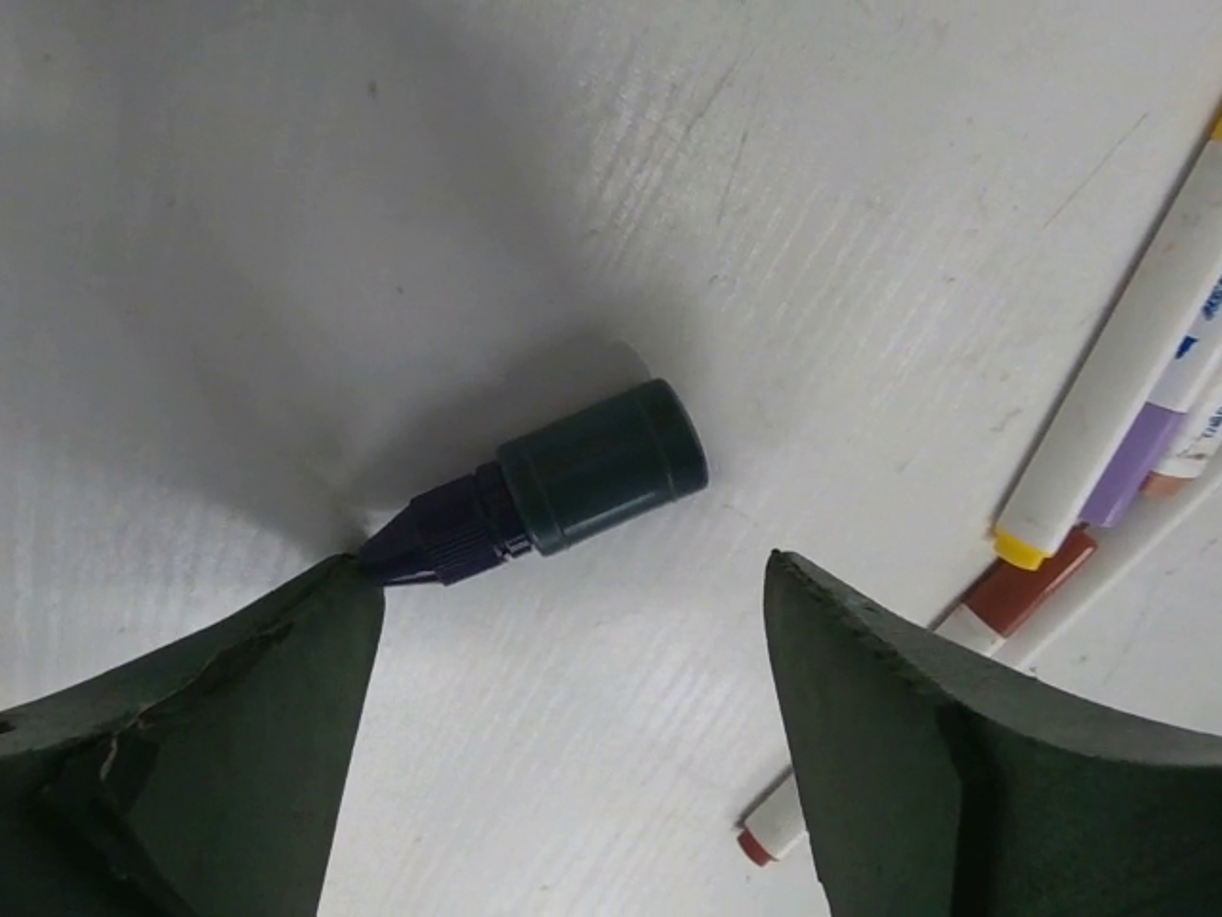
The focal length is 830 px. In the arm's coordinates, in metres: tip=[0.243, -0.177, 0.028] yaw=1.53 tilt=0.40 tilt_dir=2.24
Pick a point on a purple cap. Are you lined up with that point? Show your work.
Purple cap: pixel (1156, 425)
Where the gripper would land: (557, 549)
Error right in the image ≈ 0.126 m
Error up in the image ≈ 0.010 m
Image right, in the arm's axes = (cos(yaw), sin(yaw)) = (cos(1.53), sin(1.53)) = (0.041, 0.999)
Image up, in the arm's axes = (-sin(yaw), cos(yaw)) = (-0.999, 0.041)
Move = error right × image right + error up × image up = 0.126 × (0.041, 0.999) + 0.010 × (-0.999, 0.041) = (-0.005, 0.126) m
Goal = tip + move = (0.243, -0.177) + (-0.005, 0.126) = (0.238, -0.051) m
Length of the move = √((-0.005)² + 0.126²) = 0.126 m
Lined up (within 0.02 m)? 0.126 ≥ 0.02, so no
